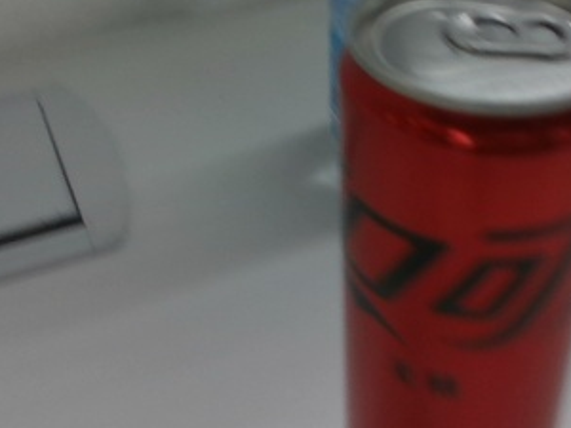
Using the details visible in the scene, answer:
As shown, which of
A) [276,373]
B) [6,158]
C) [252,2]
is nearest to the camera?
[276,373]

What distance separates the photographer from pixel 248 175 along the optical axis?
35.8 cm

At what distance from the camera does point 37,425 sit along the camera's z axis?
281 millimetres

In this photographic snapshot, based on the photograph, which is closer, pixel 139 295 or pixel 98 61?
pixel 139 295

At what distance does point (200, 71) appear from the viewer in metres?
0.41

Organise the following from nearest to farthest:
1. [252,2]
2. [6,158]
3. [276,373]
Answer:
[276,373]
[6,158]
[252,2]

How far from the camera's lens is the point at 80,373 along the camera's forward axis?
294 millimetres

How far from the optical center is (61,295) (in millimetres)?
319

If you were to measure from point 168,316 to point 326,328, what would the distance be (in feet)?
0.18

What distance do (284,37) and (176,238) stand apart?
0.473 ft

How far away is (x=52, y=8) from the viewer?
0.43 meters

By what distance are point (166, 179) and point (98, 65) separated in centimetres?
9.4

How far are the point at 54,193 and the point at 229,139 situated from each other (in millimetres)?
75

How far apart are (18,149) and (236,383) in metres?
0.15

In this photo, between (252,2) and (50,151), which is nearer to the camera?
(50,151)

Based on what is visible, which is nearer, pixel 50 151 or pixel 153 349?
pixel 153 349

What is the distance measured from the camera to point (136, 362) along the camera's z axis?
29.6cm

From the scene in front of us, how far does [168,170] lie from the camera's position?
1.192 ft

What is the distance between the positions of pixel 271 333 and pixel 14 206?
12.1 centimetres

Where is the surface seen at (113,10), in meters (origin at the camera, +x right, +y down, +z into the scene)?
(-0.086, -0.103, 0.442)

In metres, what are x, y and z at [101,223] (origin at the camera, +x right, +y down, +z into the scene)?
(-0.071, 0.004, 0.342)

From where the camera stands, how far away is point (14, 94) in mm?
404

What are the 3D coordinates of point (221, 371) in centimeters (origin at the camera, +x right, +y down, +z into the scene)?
(-2.1, 5.2, 28.9)
